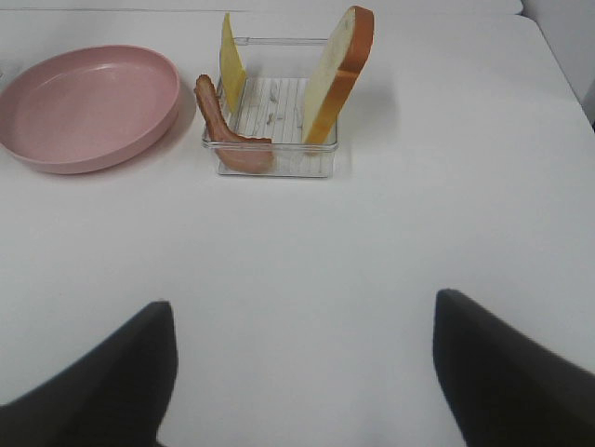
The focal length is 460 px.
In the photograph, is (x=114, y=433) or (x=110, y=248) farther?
(x=110, y=248)

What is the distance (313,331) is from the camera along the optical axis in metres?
0.370

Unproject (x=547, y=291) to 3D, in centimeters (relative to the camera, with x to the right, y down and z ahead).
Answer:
(20.6, 7.0, 38.7)

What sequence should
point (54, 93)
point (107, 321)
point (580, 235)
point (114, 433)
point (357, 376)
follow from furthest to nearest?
point (54, 93) → point (580, 235) → point (107, 321) → point (357, 376) → point (114, 433)

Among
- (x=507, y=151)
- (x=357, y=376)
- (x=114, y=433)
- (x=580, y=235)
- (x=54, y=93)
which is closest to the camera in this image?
(x=114, y=433)

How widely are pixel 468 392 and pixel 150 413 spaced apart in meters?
0.069

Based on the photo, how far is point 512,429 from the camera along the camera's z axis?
3.28 inches

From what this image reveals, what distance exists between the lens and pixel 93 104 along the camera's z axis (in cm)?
55.1

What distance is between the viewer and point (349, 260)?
0.412 meters

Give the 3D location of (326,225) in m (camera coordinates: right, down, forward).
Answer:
(0.028, 0.018, 0.437)

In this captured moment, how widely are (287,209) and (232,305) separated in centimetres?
11.2

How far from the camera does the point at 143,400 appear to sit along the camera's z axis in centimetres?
9.7

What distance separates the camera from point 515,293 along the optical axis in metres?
0.387

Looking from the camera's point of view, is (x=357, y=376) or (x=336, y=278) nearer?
(x=357, y=376)

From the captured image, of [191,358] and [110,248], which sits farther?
[110,248]

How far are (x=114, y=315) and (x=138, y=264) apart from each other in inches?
1.96

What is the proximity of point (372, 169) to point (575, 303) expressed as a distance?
0.214 m

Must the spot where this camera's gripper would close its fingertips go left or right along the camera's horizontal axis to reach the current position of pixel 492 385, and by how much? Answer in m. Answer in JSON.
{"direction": "right", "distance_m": 0.037}

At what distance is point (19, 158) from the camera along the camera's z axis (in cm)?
46.6

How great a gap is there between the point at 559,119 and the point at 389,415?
1.259 feet

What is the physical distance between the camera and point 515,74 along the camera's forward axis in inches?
22.69

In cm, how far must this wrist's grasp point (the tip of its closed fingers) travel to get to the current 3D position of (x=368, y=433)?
24.2

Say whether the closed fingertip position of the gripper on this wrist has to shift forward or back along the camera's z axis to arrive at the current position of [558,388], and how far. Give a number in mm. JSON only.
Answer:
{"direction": "back", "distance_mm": 47}

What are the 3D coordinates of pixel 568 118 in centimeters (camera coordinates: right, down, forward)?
(30.1, -9.8, 52.2)

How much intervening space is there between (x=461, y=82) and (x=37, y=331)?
51.7 centimetres

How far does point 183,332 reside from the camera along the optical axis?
1.225ft

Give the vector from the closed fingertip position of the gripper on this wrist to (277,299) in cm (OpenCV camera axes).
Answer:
(-1.7, 4.6, 26.9)
